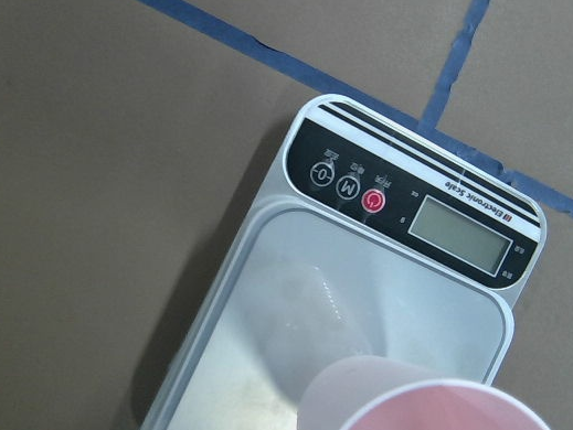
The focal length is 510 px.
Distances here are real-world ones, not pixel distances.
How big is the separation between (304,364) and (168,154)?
123 millimetres

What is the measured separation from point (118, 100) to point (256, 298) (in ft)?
0.386

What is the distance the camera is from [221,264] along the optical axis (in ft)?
0.866

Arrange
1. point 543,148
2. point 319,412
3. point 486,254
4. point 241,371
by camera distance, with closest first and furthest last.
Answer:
1. point 319,412
2. point 241,371
3. point 486,254
4. point 543,148

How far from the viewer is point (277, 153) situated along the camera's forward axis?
9.68 inches

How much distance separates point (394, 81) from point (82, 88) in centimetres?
15.8

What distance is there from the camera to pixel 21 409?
25.3 centimetres

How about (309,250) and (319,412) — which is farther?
(309,250)

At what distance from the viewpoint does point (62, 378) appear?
0.255 metres

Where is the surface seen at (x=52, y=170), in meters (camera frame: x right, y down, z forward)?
(-0.114, -0.022, 0.247)

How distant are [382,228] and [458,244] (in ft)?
0.138

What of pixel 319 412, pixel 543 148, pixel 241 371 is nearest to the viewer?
pixel 319 412

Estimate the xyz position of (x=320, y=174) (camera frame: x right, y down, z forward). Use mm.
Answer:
(16, -19, 249)

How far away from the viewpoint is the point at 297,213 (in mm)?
234

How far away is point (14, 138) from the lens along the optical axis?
242mm

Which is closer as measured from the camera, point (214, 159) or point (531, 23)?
point (214, 159)

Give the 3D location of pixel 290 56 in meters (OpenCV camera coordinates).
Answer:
(0.002, -0.081, 0.261)

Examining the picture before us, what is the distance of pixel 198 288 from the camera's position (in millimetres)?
263

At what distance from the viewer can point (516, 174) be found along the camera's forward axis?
0.946 ft

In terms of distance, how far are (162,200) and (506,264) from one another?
180mm

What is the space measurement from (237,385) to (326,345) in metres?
0.046

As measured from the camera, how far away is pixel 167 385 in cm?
24.4

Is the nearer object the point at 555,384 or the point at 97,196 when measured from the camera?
the point at 97,196
